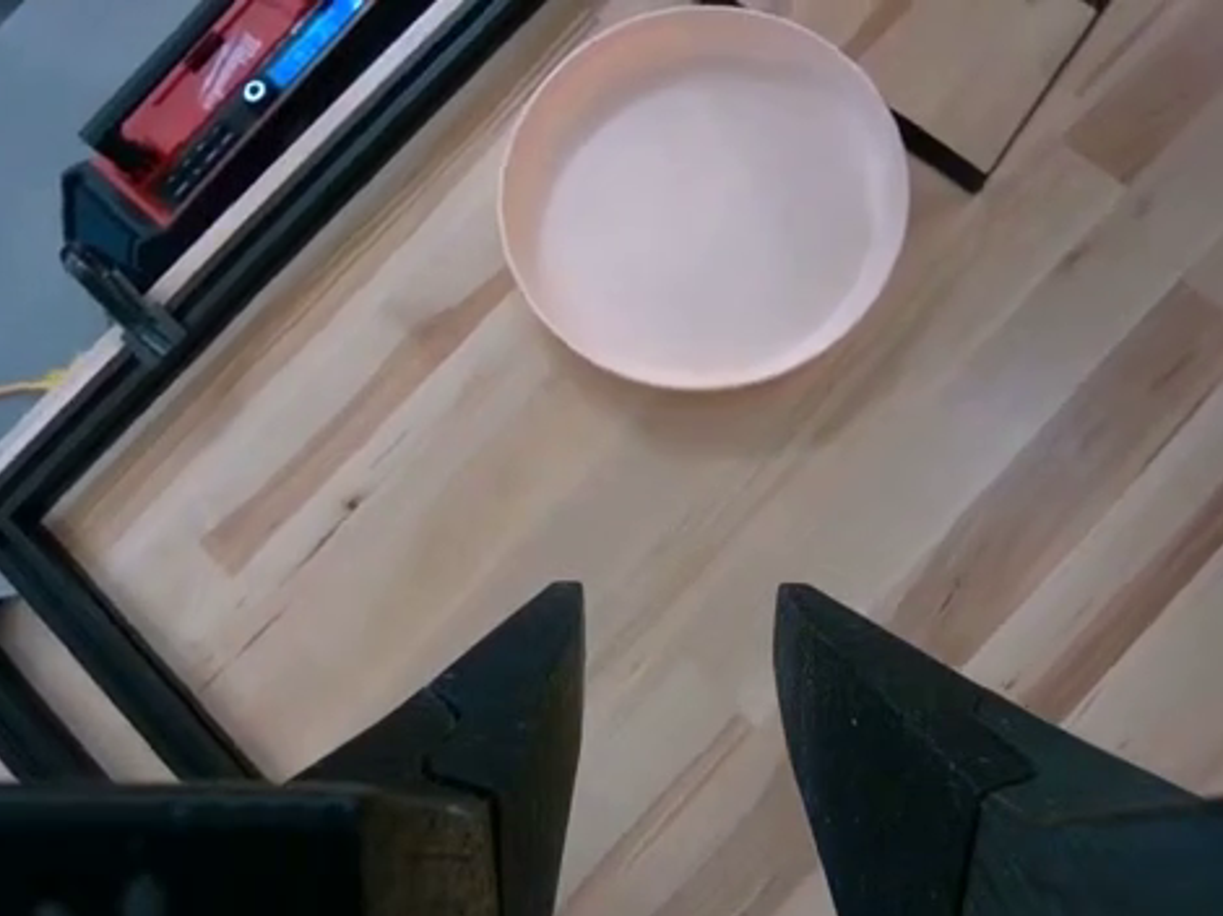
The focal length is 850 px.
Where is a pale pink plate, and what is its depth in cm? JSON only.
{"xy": [703, 183], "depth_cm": 40.5}
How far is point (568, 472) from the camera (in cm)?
39.1
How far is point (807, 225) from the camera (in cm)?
39.6
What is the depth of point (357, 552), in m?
0.395
